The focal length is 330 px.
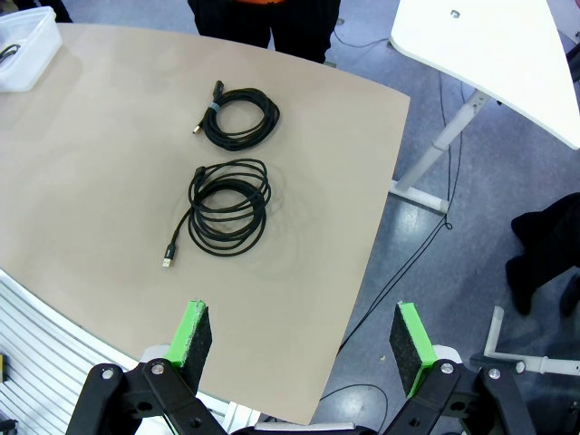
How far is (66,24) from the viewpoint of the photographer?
0.62 metres

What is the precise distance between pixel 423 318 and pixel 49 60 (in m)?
1.64

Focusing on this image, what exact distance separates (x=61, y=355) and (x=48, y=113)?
0.53 m

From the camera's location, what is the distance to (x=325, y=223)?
497 millimetres

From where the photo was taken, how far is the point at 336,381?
1.27 metres

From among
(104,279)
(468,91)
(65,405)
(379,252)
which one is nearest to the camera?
(104,279)

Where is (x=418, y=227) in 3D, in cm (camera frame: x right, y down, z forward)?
(59.6, 0.5, 145.7)

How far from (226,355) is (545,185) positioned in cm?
202.0

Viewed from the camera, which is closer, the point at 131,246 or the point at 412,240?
the point at 131,246

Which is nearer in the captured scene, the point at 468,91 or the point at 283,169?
the point at 283,169

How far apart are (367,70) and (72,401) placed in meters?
1.95

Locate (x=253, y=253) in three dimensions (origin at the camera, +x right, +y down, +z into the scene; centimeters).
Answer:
(-5.6, 4.0, 48.1)

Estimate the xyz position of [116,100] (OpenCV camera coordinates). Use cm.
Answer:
(-34.3, -24.7, 54.8)

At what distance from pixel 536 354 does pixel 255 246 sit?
1708mm

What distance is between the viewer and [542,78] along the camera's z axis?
0.64 metres

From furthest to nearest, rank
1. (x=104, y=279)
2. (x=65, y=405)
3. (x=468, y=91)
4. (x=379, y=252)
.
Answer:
(x=468, y=91) > (x=379, y=252) > (x=65, y=405) > (x=104, y=279)

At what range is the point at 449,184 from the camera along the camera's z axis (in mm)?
1518

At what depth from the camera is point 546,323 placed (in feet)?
4.37

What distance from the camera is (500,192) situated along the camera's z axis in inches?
59.82

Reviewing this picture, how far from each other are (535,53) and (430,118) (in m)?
0.95

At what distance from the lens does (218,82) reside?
0.54m

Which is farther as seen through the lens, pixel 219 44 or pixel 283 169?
pixel 219 44

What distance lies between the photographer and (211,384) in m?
0.43
